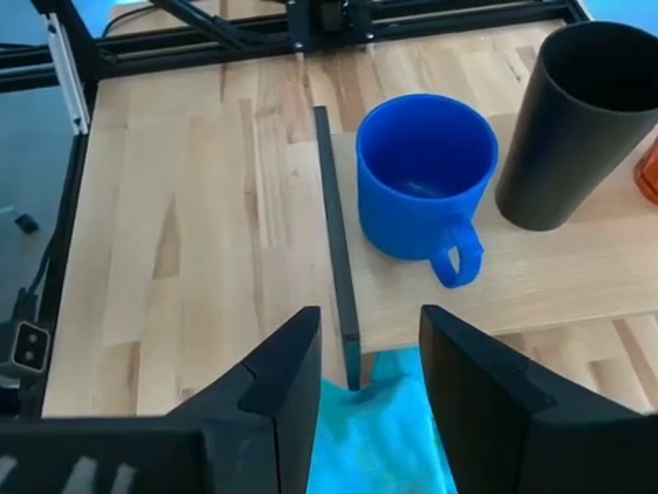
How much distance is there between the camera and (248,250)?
0.52 m

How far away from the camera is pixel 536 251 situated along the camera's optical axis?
13.27 inches

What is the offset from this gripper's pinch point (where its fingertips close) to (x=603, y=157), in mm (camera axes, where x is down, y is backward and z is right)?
(-72, -151, 151)

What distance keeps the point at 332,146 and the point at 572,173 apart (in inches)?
7.47

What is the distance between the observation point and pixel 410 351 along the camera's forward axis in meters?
0.41

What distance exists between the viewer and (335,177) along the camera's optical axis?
13.52 inches

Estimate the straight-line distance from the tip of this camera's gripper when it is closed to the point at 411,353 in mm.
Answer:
322

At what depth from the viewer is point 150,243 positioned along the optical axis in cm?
53.4

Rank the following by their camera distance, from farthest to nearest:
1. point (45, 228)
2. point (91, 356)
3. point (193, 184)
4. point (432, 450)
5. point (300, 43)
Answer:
1. point (45, 228)
2. point (300, 43)
3. point (193, 184)
4. point (91, 356)
5. point (432, 450)

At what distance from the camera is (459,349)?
0.264 feet

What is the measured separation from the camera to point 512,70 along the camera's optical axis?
0.64 metres

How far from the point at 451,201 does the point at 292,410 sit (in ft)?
0.69

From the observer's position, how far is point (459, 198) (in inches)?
10.01

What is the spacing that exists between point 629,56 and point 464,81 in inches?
15.54

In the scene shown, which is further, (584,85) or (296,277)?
(296,277)

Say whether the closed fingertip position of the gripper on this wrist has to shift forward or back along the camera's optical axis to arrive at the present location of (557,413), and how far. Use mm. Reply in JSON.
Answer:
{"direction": "back", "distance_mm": 51}

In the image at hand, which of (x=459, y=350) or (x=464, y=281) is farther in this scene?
(x=464, y=281)

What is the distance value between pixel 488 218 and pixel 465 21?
1.555 feet

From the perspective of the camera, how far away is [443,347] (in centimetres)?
8.7

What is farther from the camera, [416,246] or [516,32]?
[516,32]

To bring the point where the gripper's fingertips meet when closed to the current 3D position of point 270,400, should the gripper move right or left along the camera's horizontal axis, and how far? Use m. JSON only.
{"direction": "left", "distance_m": 0.020}

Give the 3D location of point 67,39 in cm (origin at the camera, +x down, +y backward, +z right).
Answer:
(-28.9, -61.9, -36.4)

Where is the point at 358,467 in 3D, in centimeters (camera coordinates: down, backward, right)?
(18.8, -37.8, 2.5)

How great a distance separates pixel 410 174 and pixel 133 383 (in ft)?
1.12

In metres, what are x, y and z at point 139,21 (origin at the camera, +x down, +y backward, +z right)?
(-0.377, -0.743, -0.317)

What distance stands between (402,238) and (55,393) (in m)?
0.39

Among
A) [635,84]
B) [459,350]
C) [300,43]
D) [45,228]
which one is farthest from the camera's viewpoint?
[45,228]
